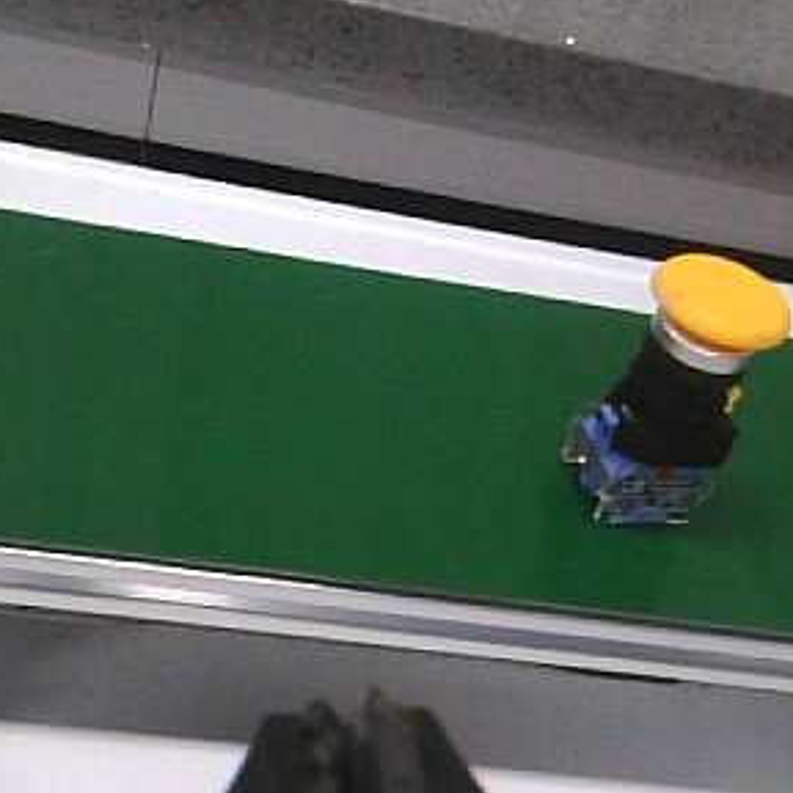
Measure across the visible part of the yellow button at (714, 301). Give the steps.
Real size: about 3.7 cm
Endpoints: (654, 275), (785, 332)
Apparent size = sqrt((785 - 654)^2 + (332 - 275)^2) = 143 px
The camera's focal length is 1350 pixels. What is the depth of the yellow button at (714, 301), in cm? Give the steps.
Depth = focal length * real size / apparent size = 1350 * 3.7 / 143 = 34.9 cm
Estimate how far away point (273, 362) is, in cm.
41.2
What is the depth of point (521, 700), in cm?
43.1
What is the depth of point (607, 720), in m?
0.433
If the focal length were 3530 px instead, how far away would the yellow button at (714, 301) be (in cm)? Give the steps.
Depth = focal length * real size / apparent size = 3530 * 3.7 / 143 = 91.3 cm
